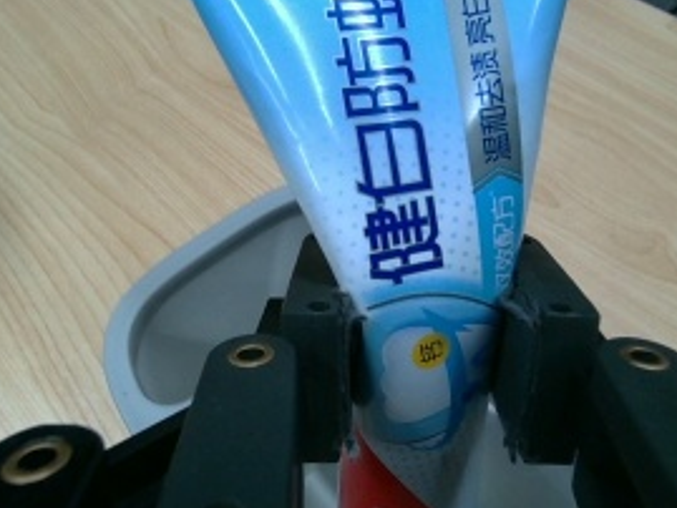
Which of pixel <56, 36> and pixel <580, 386> is at the front, depth-wise? pixel <580, 386>
Is pixel <96, 423> or the blue toothpaste tube at <406, 139> the nearer one? the blue toothpaste tube at <406, 139>
Distance, pixel <539, 436> to the blue toothpaste tube at <406, 139>? No need to be exact. 48 millimetres
Measure how far pixel <393, 463> and pixel <56, 36> are from each other. No need to be exact. 389 millimetres
Checking: how far is pixel <393, 463> from my camera right now? No need to be exact. 87 millimetres
what is distance of pixel <481, 182> to the camera
No need to be exact. 82 millimetres
What distance separates pixel <96, 423> from pixel <580, 386>? No need to be exact. 214 millimetres
Camera distance of pixel <371, 370>? No need to be exact. 85 millimetres
